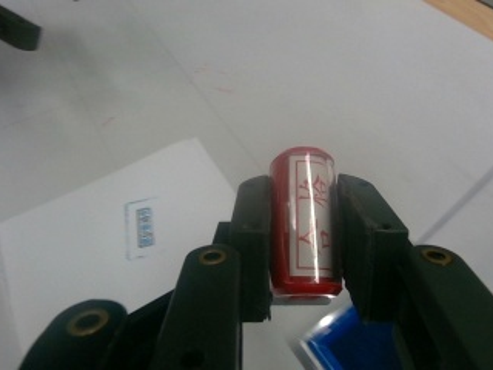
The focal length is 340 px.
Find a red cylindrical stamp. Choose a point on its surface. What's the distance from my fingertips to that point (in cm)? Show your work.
Where the fingertips would meet: pixel (299, 210), depth: about 11.2 cm
Red cylindrical stamp: pixel (307, 273), depth: about 8.8 cm
Forward = object depth - fingertip depth = 8.8 - 11.2 = -2.4 cm
Right of the fingertips: about 0.0 cm
Down from the fingertips: about 1.5 cm
Total distance = sqrt(forward^2 + right^2 + down^2) = sqrt((-2.4)^2 + 0.0^2 + 1.5^2) = 2.8 cm
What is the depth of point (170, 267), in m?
0.206
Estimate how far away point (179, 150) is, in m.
0.261
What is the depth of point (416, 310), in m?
0.067
